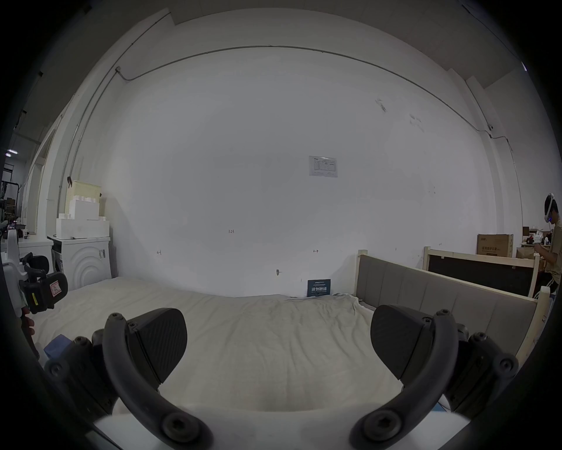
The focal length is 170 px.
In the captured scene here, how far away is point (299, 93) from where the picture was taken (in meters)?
1.201

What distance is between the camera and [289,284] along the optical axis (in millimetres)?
1161

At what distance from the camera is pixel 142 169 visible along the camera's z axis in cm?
112.2

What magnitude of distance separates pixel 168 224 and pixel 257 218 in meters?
0.736

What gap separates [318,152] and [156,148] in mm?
1438

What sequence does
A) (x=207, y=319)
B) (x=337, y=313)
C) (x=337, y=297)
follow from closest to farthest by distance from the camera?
1. (x=207, y=319)
2. (x=337, y=313)
3. (x=337, y=297)

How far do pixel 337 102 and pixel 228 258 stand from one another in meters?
1.643

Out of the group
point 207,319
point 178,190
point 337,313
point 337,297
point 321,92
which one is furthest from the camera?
point 321,92

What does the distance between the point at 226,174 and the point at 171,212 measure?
0.536m

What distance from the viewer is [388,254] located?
120.3 cm

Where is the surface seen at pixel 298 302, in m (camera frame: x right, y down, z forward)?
(0.113, 0.504, 1.011)

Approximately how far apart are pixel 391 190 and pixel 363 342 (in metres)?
1.214

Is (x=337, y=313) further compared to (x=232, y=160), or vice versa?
(x=232, y=160)

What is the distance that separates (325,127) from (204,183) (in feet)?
3.545

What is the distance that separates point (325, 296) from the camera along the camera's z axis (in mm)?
1098

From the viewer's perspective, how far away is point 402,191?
122.4 centimetres

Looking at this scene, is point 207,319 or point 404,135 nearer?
point 207,319

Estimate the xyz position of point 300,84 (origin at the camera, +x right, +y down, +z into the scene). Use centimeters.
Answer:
(18.4, -133.6, 120.6)

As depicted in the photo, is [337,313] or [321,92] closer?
[337,313]

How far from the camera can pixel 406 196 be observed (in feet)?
4.020

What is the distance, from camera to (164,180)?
1.132 meters

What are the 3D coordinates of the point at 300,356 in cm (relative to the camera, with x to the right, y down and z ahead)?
(7.1, 48.6, 48.8)

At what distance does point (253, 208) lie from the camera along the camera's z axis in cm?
116.4
